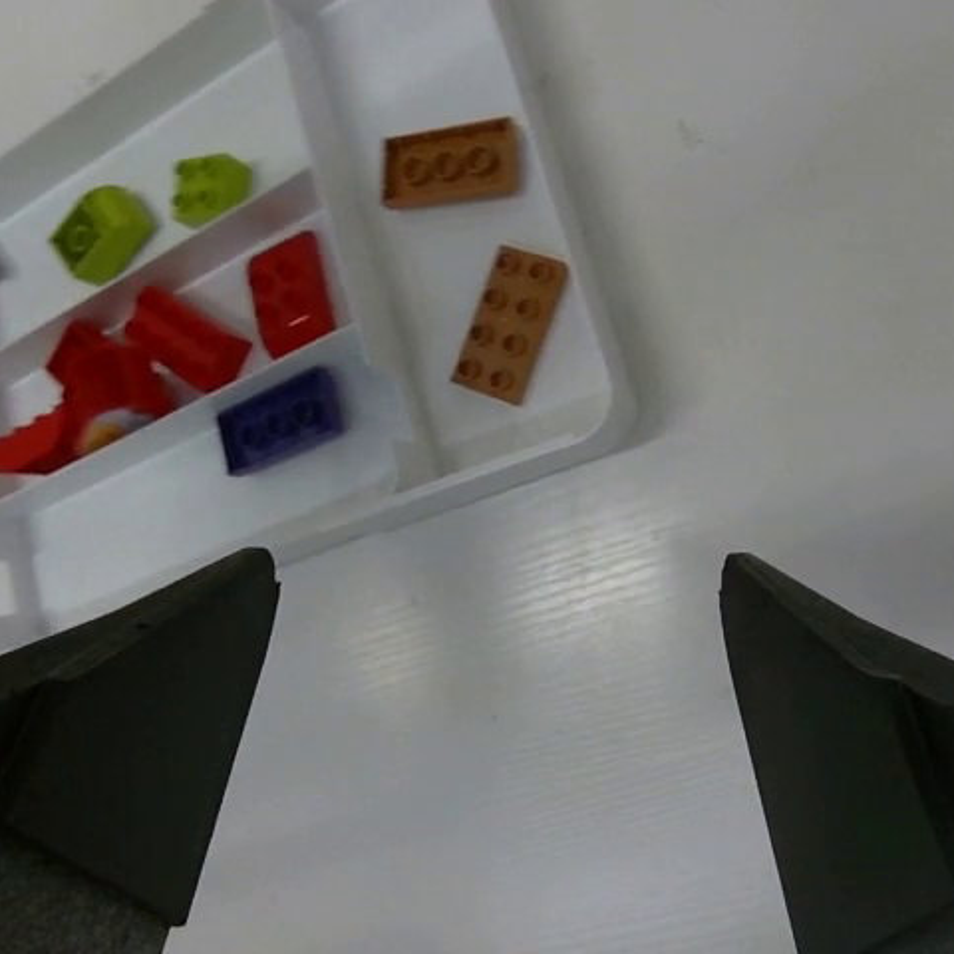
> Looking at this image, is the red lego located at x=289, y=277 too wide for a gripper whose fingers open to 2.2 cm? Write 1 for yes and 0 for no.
1
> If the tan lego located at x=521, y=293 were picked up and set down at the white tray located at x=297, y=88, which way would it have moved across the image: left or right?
Left
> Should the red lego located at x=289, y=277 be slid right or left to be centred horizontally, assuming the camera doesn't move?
Right
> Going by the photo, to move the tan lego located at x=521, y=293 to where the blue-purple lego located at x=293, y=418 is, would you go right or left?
Left
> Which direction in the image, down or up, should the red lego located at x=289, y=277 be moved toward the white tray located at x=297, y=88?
Up
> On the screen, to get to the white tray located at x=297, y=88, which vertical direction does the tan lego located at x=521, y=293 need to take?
Up
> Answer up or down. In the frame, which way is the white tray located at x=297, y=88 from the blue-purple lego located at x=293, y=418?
Up
